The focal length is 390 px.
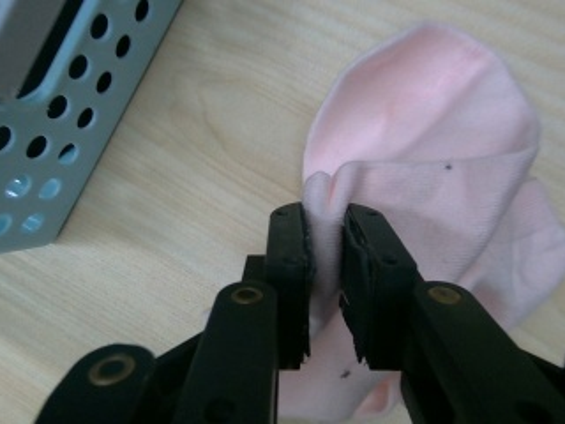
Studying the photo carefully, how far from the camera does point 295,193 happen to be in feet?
0.512

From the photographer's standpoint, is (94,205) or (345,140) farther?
(94,205)

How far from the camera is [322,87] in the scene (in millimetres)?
155

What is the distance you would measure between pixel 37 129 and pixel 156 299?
79mm

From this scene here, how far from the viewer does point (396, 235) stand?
0.086 metres

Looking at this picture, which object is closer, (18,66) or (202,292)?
(18,66)

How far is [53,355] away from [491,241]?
0.600 feet

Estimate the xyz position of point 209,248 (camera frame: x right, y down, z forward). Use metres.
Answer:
(-0.030, 0.015, 0.161)

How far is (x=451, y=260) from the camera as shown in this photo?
0.115 m

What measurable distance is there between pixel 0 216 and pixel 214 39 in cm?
10.4

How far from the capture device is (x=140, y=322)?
164 mm

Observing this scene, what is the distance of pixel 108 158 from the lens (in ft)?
0.545

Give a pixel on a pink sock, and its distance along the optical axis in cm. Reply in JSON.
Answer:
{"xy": [445, 151], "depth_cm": 13.1}

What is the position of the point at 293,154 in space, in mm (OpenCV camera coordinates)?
(5, -23, 156)

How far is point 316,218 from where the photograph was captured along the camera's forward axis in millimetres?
107

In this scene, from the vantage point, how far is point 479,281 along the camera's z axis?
12.2 centimetres

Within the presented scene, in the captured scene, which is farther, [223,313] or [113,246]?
[113,246]

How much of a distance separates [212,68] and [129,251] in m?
0.085
